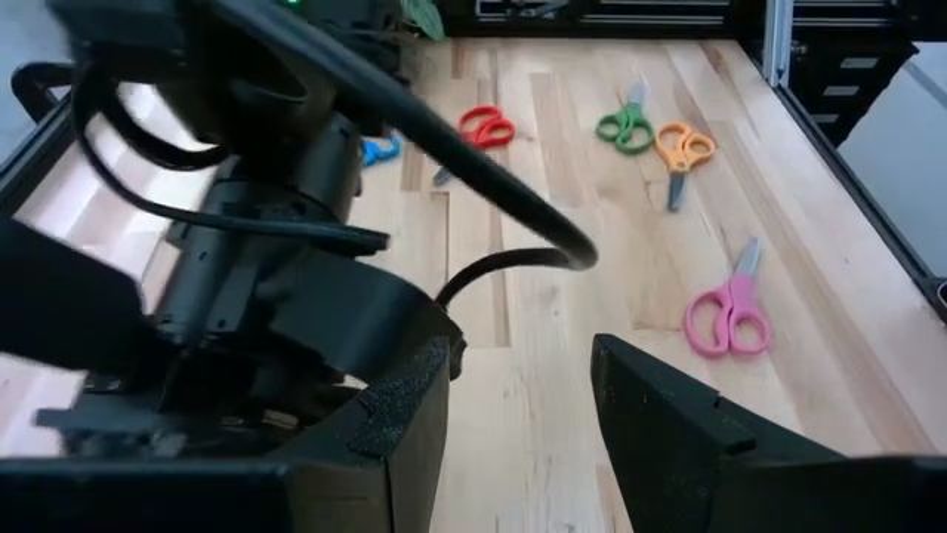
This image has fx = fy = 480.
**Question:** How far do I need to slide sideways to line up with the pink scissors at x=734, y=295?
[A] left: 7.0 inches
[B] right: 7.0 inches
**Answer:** [B] right: 7.0 inches

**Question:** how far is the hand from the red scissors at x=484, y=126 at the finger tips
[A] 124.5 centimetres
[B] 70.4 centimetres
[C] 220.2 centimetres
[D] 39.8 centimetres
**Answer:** [D] 39.8 centimetres

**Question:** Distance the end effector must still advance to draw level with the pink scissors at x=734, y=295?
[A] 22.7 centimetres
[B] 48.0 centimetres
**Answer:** [A] 22.7 centimetres

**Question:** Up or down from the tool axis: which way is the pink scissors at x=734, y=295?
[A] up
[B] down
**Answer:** [B] down

